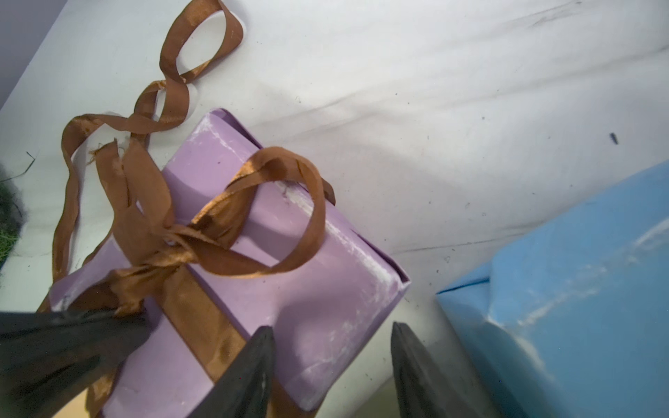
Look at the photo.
- Between the spot at pixel (315, 376) and the spot at pixel (579, 371), how far is it?
A) 2.4 in B) 3.4 in
- B
- Which of these two is further from the camera: the spot at pixel (94, 151), the spot at pixel (209, 219)?
A) the spot at pixel (209, 219) B) the spot at pixel (94, 151)
- B
- How far is it from the spot at pixel (176, 226) over to the spot at pixel (209, 219)?
- 0.7 in
- The spot at pixel (176, 226) is it farther from camera than the spot at pixel (579, 371)?
A) Yes B) No
- A
